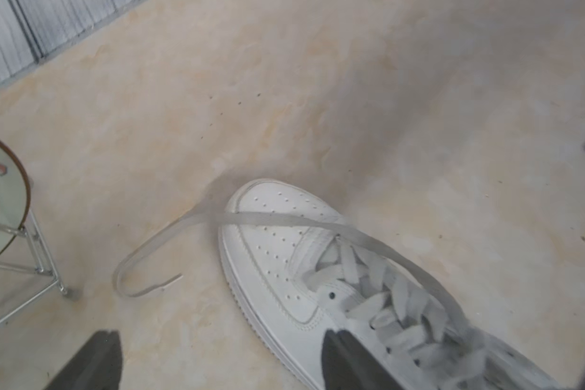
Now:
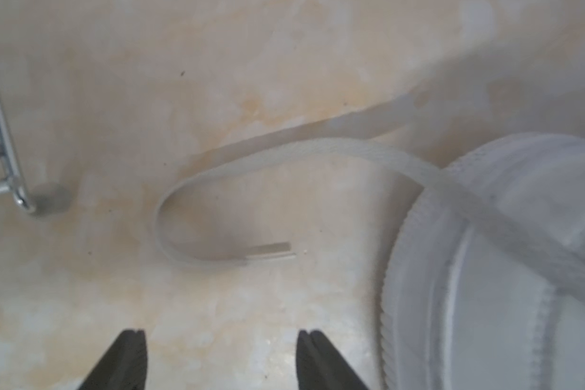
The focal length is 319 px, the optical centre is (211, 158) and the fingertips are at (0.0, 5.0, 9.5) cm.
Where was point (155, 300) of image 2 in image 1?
[128, 328]
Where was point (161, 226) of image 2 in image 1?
[122, 290]
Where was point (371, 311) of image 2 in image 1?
[227, 290]
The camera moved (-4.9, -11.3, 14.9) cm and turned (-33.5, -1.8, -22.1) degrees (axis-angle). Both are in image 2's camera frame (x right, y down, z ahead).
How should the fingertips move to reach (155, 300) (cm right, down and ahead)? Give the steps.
Match in image 1: (128, 328)
Lens distortion: small
Without the rotation = (128, 328) rotated by (33.5, 1.8, 22.1) degrees = (128, 95)
Disparity in y = 95 − 300 = -205 px
Pixels from centre = 95 − 158 = -63 px
Depth = (focal length × move down − pixels from centre × move ahead) / disparity = (319 × (-11.3) − (-63) × 14.9) / (-205) = (-3604.7 − (-938.7)) / (-205) = -2666 / (-205) = 13.0 cm
Right of the camera ≈ -2.3 cm
Down from the camera ≈ 5.4 cm
Offset = (right, down, depth) − fingertips = (-2.3, 5.4, 13.0) − (0.0, 5.0, 9.5) = (-2.3, 0.4, 3.5) cm
Between the fingers? no
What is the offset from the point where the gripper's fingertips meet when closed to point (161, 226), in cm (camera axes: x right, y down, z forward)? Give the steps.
Match in image 1: (122, 290)
Lens distortion: small, but non-square pixels can throw off triangulation
Estimated depth ≈ 12.0 cm
Right of the camera ≈ -1.9 cm
Down from the camera ≈ 2.4 cm
Offset = (right, down, depth) − fingertips = (-1.9, 2.4, 12.0) − (0.0, 5.0, 9.5) = (-1.9, -2.6, 2.5) cm
Between the fingers? no
